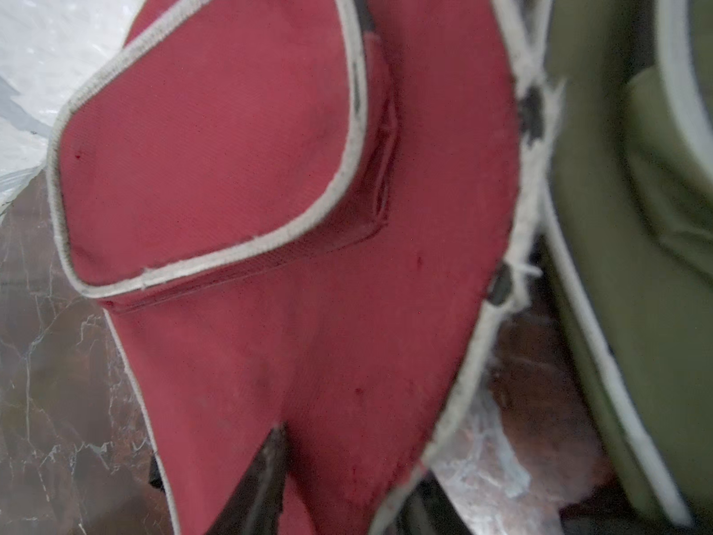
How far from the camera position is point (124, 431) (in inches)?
7.71

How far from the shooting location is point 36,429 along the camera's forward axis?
0.259 metres

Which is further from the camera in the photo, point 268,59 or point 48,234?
point 48,234

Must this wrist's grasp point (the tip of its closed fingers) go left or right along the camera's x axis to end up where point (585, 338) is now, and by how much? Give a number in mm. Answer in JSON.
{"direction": "right", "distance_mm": 64}

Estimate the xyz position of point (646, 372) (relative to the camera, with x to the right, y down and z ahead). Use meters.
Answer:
(0.067, 0.023, 0.075)

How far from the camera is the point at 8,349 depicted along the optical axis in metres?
0.280

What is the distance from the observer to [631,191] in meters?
0.074

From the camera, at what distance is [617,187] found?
0.245 feet

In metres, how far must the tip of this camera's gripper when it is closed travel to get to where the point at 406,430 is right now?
0.027

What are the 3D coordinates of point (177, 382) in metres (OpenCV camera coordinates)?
(-0.082, 0.048, 0.130)

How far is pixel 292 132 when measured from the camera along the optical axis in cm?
8.9

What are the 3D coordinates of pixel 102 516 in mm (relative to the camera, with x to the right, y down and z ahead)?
(-194, 177, 214)

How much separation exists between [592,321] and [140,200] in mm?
158

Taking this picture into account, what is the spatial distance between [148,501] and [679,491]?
25.9 centimetres

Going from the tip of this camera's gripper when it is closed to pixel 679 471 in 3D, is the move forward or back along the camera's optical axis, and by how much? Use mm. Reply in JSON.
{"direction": "back", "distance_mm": 20}

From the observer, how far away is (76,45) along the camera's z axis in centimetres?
18.4

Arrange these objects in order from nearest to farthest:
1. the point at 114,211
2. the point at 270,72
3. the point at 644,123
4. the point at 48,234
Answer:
the point at 644,123 < the point at 270,72 < the point at 114,211 < the point at 48,234

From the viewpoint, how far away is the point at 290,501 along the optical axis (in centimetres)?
9.8

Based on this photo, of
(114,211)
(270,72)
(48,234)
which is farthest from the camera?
(48,234)

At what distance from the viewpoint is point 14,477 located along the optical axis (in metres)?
0.287

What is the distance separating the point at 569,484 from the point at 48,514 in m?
0.412

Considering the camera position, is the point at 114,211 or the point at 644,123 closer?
the point at 644,123

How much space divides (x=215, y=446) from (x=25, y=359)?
29.5cm

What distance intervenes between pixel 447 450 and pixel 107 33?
28.8cm

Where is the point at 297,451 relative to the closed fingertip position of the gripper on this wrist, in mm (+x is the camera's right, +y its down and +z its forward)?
(-14, 6, 4)

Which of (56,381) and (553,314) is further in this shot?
(56,381)

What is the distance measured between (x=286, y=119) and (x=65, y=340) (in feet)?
0.897
